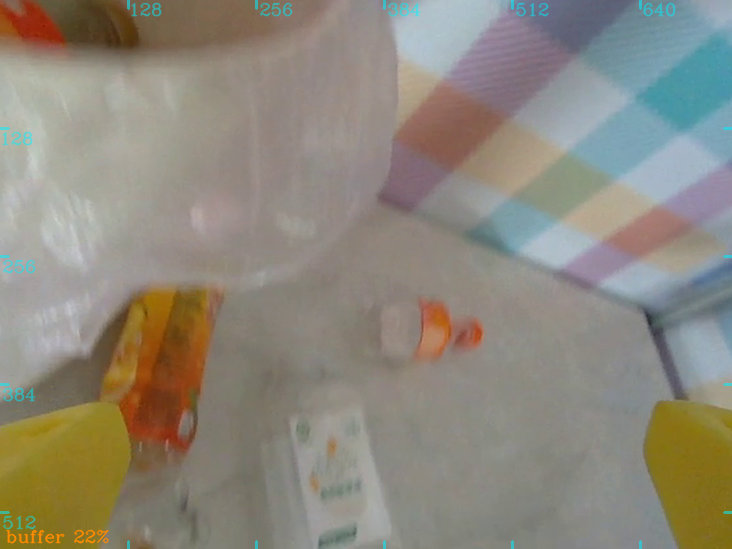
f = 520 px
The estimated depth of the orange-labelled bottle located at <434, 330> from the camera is 47.0 centimetres.
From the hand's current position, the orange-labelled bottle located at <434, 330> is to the right.
